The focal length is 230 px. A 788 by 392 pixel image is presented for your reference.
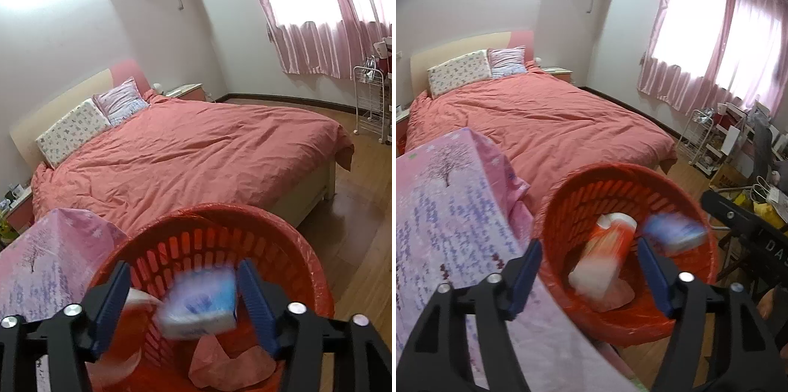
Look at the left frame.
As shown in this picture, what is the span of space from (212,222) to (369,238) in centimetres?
97.3

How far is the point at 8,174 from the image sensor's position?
172.3 centimetres

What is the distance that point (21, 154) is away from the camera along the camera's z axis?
1701mm

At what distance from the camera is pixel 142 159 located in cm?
115.2

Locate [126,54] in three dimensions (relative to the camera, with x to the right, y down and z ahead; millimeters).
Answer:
(-720, -1525, 2034)

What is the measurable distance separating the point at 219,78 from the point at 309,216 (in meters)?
2.420

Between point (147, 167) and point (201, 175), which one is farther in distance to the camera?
point (147, 167)

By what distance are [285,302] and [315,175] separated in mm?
933

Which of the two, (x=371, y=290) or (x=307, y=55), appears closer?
(x=371, y=290)

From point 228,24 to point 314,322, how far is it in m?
2.959

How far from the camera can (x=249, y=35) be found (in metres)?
2.064

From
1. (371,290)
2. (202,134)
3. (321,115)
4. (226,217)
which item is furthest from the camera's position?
(202,134)

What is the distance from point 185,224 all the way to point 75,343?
26.2 cm

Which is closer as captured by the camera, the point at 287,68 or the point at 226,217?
the point at 226,217

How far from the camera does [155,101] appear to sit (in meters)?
2.031

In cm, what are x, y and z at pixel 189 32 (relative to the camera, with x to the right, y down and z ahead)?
(-5.9, -202.1, 231.4)

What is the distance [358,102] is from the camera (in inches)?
61.18

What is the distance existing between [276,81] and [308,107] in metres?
0.494

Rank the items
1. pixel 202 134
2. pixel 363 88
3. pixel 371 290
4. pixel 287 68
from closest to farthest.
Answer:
pixel 371 290, pixel 202 134, pixel 363 88, pixel 287 68

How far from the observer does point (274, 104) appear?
2401 mm

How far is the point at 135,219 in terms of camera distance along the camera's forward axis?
0.764 meters

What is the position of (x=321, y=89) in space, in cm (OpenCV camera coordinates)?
(126.0, -107.5, 186.7)

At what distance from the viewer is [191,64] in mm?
2499
